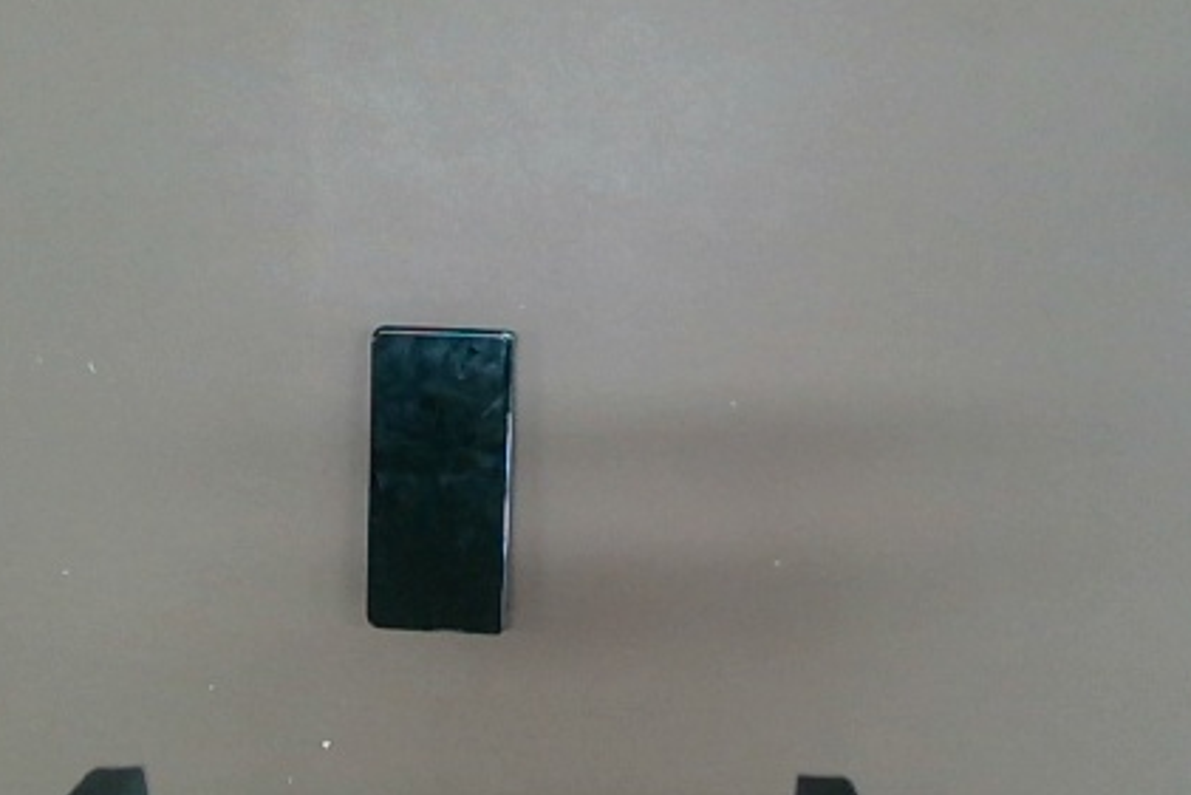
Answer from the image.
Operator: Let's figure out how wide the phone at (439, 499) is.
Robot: The breadth of the phone at (439, 499) is about 70 millimetres.
